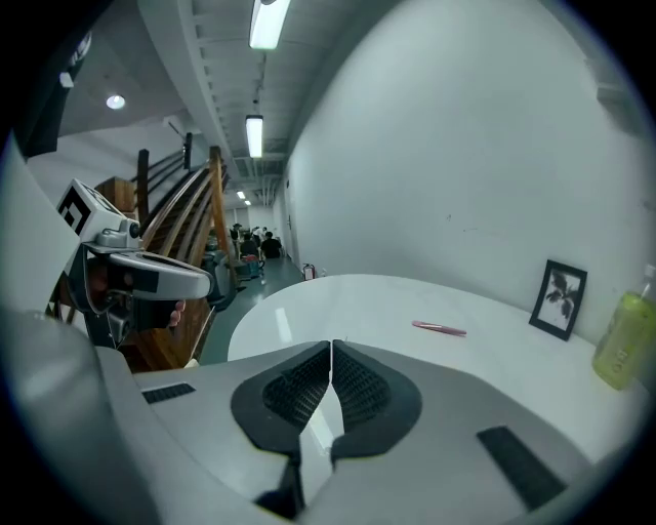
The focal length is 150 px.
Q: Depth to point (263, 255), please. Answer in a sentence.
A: Point (263, 255) sits 4642mm from the camera.
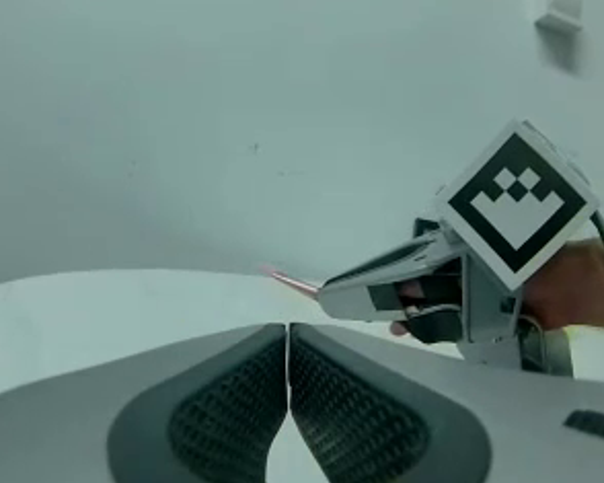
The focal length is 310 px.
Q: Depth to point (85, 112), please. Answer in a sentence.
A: Point (85, 112) sits 538mm from the camera.
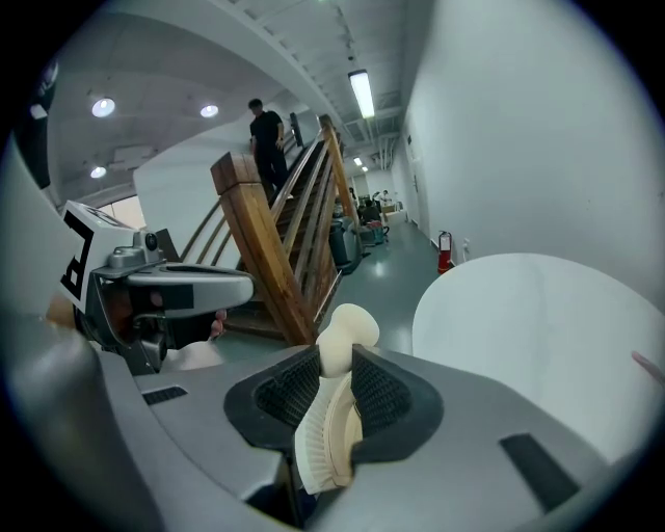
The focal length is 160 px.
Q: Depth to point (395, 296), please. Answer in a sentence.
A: Point (395, 296) sits 1555mm from the camera.
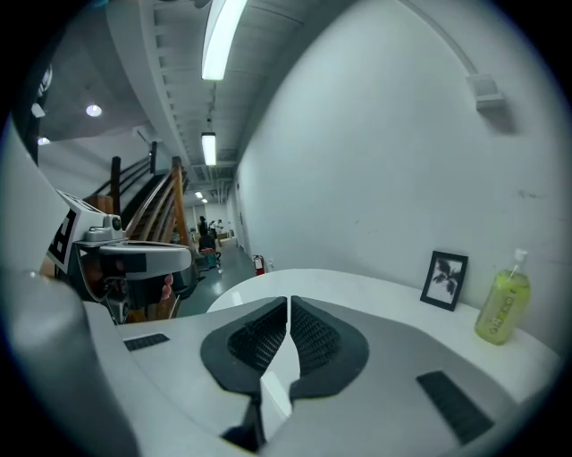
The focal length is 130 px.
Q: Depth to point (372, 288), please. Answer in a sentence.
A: Point (372, 288) sits 427mm from the camera.
